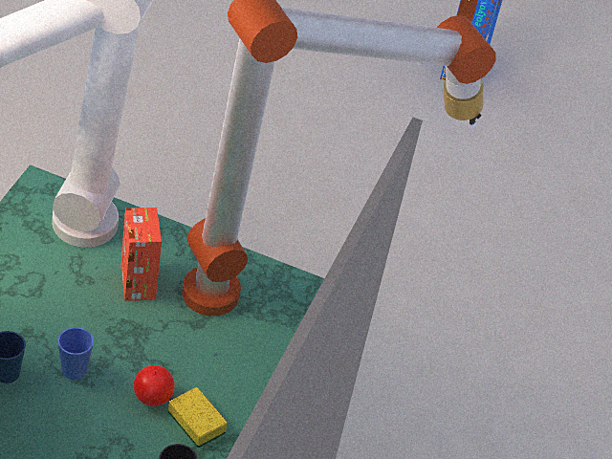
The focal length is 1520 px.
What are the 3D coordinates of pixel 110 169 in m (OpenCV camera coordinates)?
(-0.402, -0.123, 3.118)

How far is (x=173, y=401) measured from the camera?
2.915m

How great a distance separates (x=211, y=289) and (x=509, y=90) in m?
1.953

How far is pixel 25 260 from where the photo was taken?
124.46 inches

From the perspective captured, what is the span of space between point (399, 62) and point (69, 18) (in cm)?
216.1

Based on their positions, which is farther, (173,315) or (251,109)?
(173,315)

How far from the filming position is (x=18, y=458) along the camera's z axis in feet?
9.242

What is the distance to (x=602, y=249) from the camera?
433.0 centimetres

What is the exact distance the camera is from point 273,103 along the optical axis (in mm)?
4574

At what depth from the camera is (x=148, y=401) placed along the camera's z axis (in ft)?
9.531

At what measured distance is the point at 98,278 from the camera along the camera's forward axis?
3.154 meters

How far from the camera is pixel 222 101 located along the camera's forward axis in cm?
454.8

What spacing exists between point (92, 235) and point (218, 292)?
0.304 metres

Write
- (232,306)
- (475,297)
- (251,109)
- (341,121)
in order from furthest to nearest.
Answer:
(341,121) → (475,297) → (232,306) → (251,109)

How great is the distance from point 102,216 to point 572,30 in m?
2.381

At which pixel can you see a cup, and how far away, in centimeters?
[75,352], 297.5 centimeters

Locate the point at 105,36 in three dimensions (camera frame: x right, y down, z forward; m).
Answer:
(-0.374, -0.360, 2.831)

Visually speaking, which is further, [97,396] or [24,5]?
[24,5]
